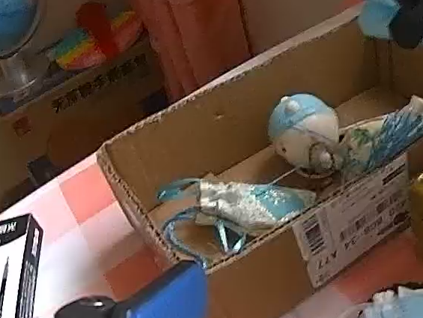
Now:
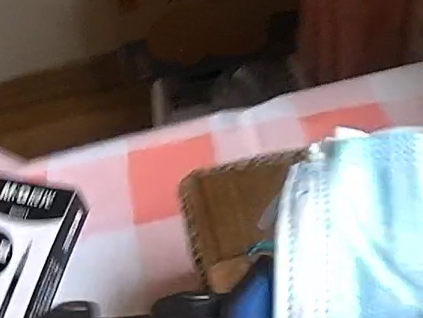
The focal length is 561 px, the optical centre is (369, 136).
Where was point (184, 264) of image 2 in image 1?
[125, 229]
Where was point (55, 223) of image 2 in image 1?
[21, 239]
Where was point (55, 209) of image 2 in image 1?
[18, 230]
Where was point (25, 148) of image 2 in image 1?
out of view
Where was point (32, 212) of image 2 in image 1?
[3, 239]
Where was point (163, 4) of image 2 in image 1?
[51, 118]
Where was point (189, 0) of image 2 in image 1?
[71, 107]
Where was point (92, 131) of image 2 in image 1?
hidden
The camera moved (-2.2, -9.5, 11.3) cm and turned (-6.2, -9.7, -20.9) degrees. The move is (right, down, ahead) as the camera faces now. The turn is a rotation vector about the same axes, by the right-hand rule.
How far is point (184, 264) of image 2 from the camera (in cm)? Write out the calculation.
Same point in image 1: (125, 229)
Lens distortion: too large to triangulate
Estimated depth ≈ 27.8 cm
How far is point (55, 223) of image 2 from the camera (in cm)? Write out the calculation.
Same point in image 1: (21, 239)
Lens distortion: too large to triangulate
Estimated depth ≈ 26.6 cm
